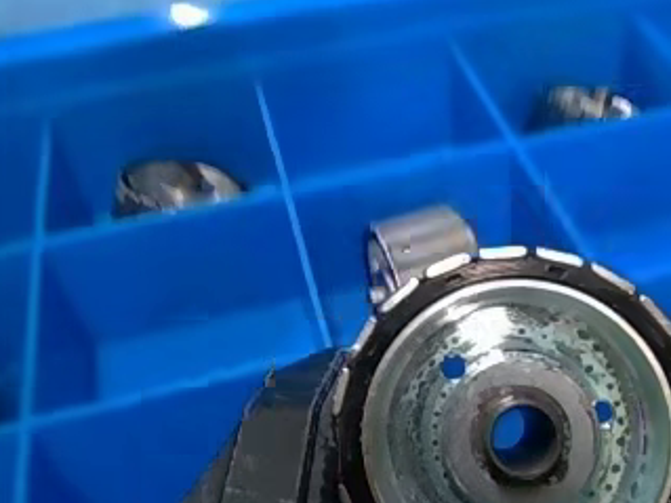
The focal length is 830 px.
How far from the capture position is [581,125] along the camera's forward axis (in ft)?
0.677

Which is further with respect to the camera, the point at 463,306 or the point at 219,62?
the point at 219,62

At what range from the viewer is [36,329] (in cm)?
15.9

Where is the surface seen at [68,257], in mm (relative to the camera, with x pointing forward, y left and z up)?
(174, 55, -2)

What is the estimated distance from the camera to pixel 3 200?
20.1 centimetres

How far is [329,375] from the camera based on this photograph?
0.292ft

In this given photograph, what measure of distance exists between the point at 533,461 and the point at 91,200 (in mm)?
152

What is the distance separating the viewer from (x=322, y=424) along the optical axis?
0.266ft

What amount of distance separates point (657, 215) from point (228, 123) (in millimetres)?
108

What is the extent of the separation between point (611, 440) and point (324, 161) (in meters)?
0.145

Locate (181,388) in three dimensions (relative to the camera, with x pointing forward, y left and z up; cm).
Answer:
(14.7, 2.7, -2.4)

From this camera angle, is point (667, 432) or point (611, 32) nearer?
point (667, 432)

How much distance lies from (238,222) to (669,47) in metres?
0.121

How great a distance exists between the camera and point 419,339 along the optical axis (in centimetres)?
8.2

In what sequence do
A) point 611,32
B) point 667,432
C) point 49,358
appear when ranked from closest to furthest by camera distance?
point 667,432 → point 49,358 → point 611,32

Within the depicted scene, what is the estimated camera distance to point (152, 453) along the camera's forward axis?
15.1cm

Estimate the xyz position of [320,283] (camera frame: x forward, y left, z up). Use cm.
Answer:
(19.0, 0.3, -0.8)

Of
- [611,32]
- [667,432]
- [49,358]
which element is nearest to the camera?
[667,432]

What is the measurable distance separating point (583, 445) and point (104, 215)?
0.509 feet

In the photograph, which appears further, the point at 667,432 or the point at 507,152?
the point at 507,152

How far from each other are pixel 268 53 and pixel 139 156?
39 millimetres

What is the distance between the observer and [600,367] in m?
0.078

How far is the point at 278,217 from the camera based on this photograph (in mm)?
179
